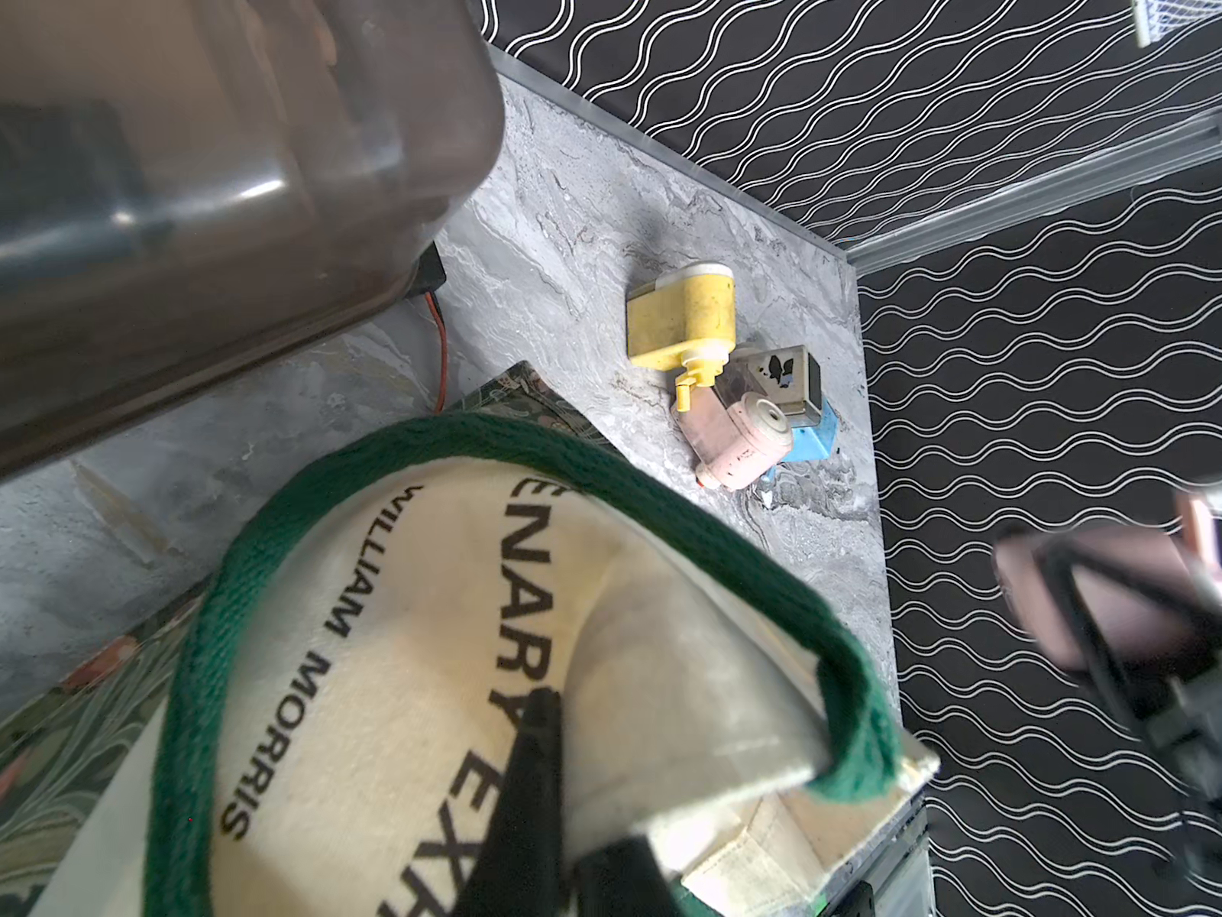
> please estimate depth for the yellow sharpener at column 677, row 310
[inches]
15.7in, roughly.
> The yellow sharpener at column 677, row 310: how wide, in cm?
It's about 8.7cm across.
